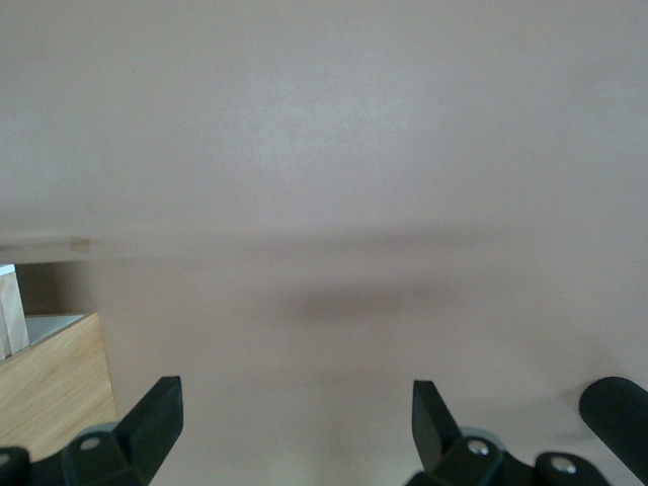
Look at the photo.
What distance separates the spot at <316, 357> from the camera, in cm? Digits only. 59.3
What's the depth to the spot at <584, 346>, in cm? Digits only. 57.5
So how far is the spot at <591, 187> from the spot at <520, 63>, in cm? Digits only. 19.4
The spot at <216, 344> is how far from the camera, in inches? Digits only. 23.4
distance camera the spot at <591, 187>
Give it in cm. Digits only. 53.0
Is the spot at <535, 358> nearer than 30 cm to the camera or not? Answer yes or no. No.
